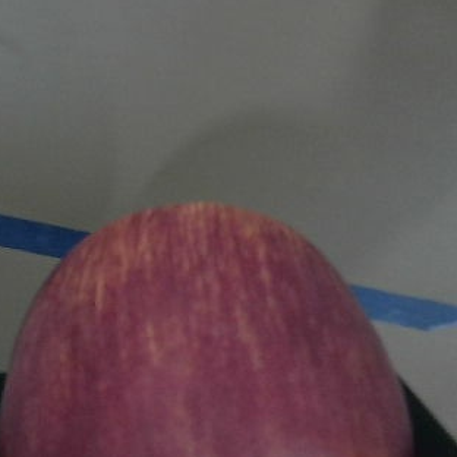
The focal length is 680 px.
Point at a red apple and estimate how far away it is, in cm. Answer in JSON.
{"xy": [197, 358], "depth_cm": 11.0}
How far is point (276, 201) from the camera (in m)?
0.20
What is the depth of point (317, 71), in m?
0.19
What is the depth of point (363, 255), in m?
0.20
